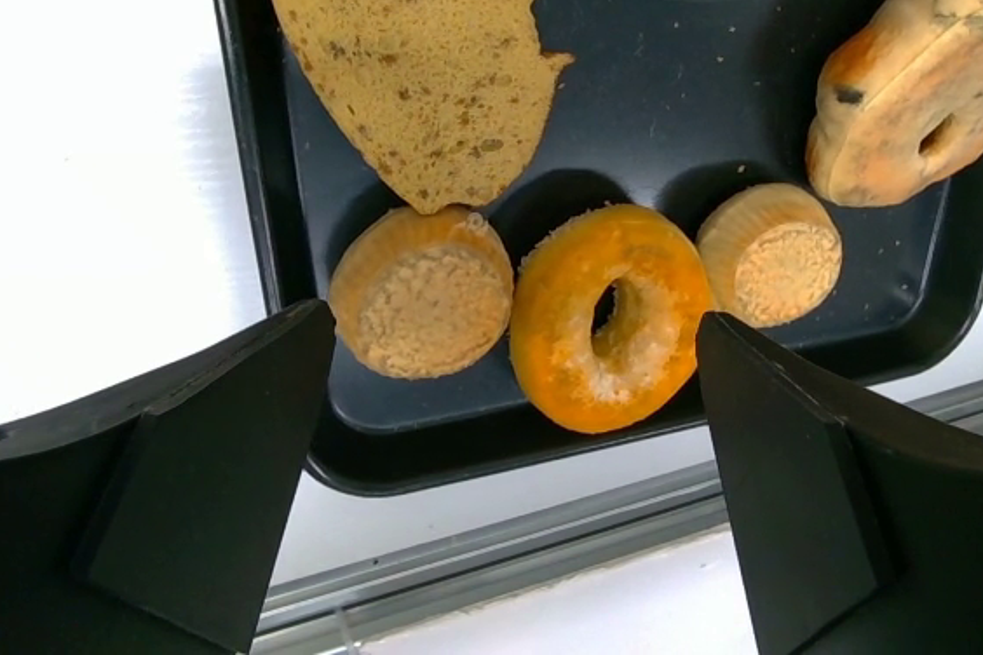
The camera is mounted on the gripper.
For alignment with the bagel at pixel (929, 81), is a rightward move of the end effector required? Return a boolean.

true

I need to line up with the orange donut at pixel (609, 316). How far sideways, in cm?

3.6 centimetres right

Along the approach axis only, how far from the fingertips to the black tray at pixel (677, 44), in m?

~0.153 metres

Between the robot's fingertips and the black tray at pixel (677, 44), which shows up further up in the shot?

the black tray at pixel (677, 44)

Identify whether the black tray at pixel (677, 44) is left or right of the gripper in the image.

right

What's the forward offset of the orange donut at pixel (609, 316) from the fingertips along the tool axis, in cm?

~8.4 centimetres

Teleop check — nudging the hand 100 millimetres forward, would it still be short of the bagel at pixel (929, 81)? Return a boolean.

true

